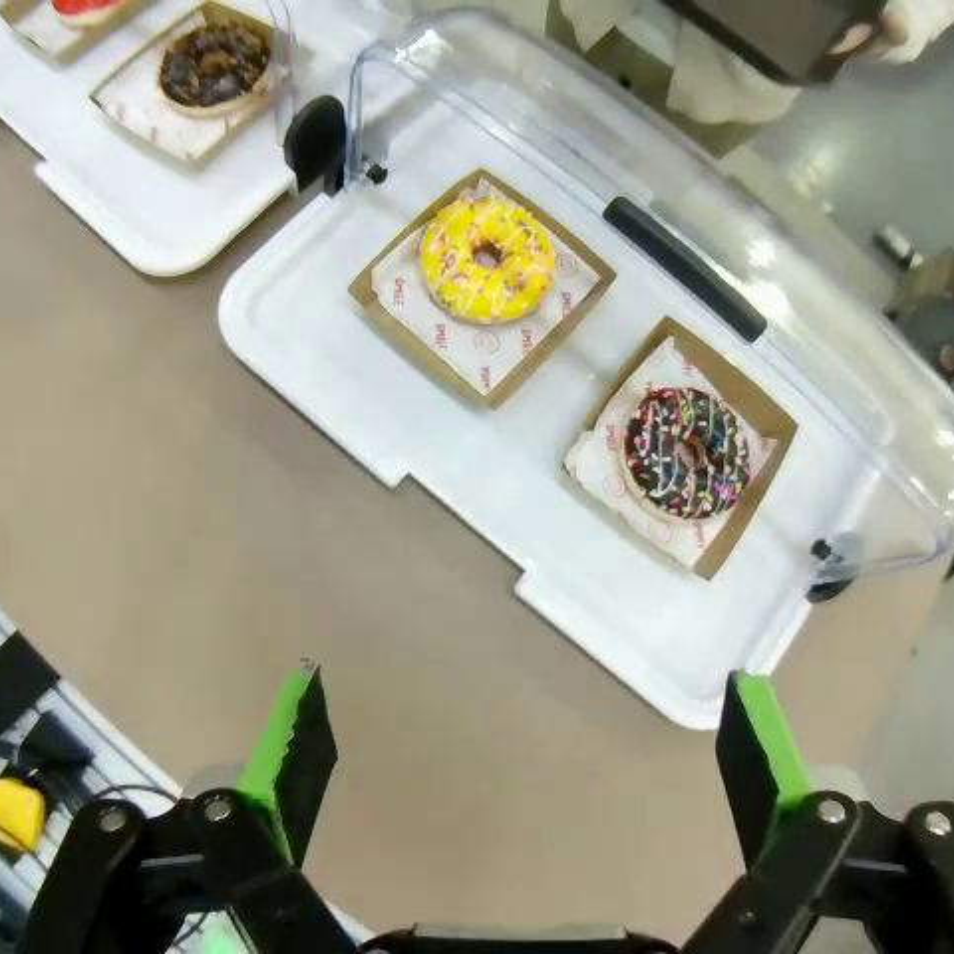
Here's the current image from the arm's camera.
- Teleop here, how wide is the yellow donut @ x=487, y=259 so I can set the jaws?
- 9.2cm
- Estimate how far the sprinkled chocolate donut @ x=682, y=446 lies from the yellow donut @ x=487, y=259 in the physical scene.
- 18.7cm
